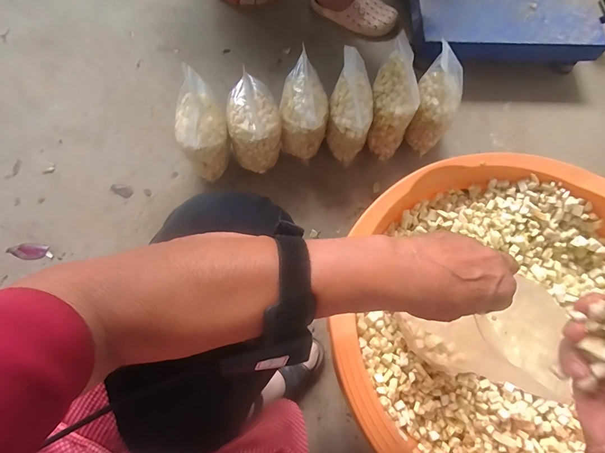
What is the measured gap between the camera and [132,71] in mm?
855

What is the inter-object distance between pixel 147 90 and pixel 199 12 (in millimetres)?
289

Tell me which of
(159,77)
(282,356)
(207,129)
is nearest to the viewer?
(282,356)

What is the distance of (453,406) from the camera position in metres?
0.510

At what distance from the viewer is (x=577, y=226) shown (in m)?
0.551

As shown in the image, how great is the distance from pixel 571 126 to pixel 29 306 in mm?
1011

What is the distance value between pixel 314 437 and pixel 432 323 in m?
0.311

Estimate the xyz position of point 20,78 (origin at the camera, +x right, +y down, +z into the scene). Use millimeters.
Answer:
(-680, -358, 840)

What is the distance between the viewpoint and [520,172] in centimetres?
54.9

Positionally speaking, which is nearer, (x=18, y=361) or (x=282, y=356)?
(x=18, y=361)

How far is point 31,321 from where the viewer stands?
0.171 metres

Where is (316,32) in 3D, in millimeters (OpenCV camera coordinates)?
(38, -514, 925)

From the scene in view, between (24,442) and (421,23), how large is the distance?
0.918m

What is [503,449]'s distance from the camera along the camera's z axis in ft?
1.631

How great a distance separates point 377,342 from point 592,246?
36.9 cm

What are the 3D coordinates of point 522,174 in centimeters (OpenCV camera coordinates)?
(34.6, -8.2, 54.9)

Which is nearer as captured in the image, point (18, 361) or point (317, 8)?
point (18, 361)

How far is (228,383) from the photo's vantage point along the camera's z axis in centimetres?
30.1

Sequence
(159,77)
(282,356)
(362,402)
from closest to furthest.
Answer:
(282,356) → (362,402) → (159,77)

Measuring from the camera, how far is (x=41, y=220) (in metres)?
0.718

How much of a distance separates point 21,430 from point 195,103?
574mm

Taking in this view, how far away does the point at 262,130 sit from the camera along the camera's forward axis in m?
0.626

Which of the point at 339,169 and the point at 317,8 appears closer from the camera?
the point at 339,169
